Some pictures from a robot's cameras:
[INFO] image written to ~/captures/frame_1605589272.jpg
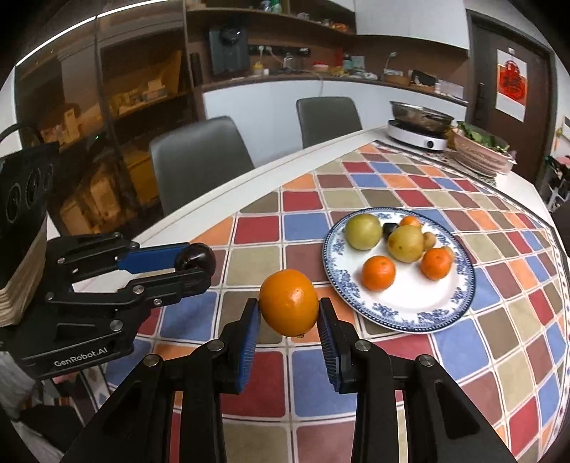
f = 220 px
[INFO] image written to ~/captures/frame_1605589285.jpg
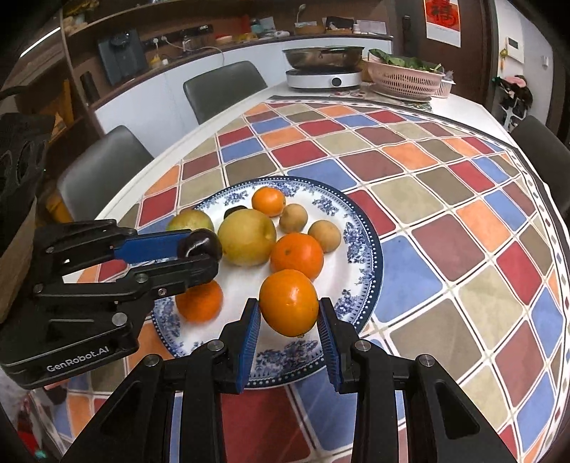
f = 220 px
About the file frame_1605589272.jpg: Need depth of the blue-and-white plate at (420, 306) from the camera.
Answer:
209 mm
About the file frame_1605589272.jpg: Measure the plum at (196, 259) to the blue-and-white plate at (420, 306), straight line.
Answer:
230 mm
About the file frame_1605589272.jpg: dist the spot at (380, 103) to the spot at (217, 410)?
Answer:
2153 mm
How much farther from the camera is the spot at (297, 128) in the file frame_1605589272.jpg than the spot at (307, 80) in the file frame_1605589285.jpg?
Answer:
673 mm
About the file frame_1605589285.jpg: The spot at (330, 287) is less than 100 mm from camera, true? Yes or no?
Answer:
no
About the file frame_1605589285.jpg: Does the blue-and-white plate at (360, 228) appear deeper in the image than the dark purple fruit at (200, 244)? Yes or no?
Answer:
yes
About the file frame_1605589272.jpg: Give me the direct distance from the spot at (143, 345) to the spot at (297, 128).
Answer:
1291 mm
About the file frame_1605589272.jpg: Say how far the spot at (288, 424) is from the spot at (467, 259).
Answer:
303 mm
